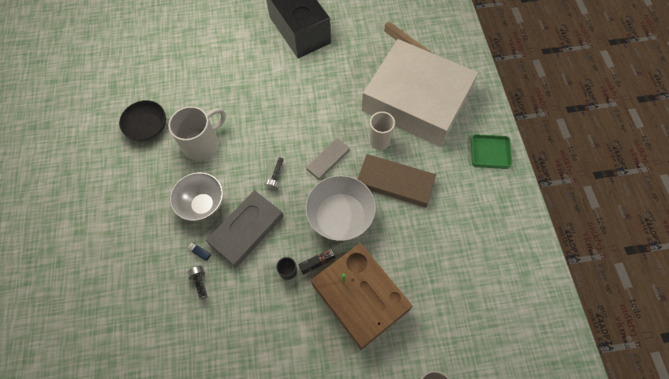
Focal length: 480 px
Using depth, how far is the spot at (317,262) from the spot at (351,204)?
13.7 cm
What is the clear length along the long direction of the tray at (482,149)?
7.2 cm
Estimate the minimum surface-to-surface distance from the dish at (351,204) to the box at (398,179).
1.5 cm
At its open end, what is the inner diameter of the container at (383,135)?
4.2 cm
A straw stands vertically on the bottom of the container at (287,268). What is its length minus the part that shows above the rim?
2.7 cm
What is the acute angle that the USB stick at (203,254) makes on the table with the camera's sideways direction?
31 deg
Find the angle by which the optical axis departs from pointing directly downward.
24 deg
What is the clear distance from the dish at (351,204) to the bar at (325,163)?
3.5 cm
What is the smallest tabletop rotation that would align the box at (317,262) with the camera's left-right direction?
27 deg
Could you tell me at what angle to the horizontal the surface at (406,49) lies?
0 deg
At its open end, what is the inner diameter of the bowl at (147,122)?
9.0 cm
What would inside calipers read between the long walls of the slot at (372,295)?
1.4 cm
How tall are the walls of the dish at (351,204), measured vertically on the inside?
4.5 cm
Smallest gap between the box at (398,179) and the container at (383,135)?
2.6 cm
